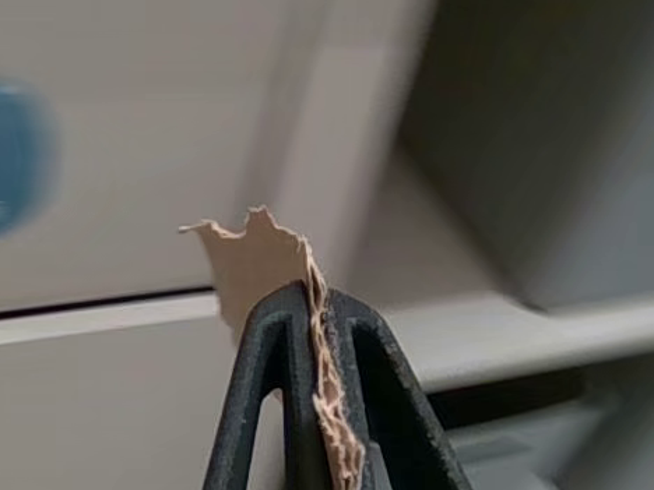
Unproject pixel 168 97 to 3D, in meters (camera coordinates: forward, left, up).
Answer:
(0.395, 0.069, 0.062)

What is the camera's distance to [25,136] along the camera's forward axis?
1.241 ft

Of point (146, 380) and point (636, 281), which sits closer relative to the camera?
point (146, 380)

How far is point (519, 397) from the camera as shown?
0.855m

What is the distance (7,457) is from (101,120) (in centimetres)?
22.7

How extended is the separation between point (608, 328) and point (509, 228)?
4.43 inches

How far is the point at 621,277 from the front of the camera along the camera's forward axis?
0.731 meters

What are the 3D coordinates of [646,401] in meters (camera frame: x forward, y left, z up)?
(0.961, -0.326, -0.164)

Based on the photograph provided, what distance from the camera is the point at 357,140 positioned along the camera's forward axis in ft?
1.465

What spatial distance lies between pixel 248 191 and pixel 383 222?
33.0 cm

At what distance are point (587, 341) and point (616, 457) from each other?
352 mm

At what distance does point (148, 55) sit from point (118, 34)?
18 mm

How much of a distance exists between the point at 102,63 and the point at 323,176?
0.424 ft

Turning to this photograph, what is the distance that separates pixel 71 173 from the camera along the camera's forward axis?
0.405 meters

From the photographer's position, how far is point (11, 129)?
373 millimetres

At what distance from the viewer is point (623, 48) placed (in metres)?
0.602

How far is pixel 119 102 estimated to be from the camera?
386mm

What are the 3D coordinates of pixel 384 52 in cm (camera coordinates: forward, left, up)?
(41.7, -2.4, 8.3)

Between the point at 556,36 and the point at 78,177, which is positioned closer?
the point at 78,177

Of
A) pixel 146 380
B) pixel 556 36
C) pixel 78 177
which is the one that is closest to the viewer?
pixel 78 177

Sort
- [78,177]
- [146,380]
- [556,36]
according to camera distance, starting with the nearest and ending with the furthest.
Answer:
[78,177] < [146,380] < [556,36]

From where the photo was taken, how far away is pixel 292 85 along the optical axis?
16.44 inches
